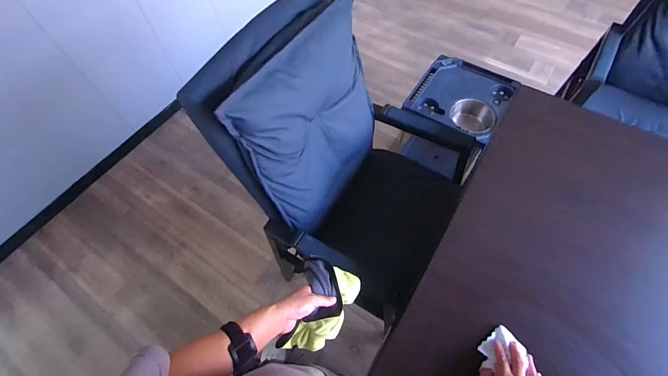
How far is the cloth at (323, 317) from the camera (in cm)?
60.4
